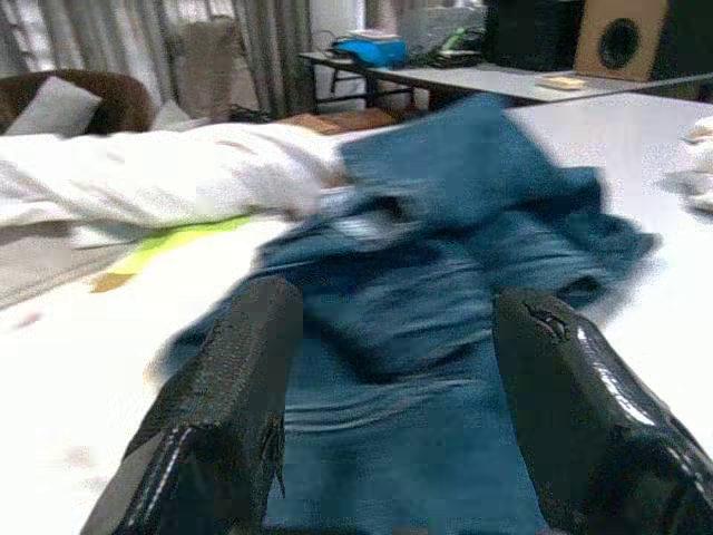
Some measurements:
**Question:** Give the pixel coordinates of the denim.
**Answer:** (x=446, y=290)

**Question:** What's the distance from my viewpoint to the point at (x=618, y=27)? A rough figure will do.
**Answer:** Looking through the camera, the point at (x=618, y=27) is about 105 cm away.

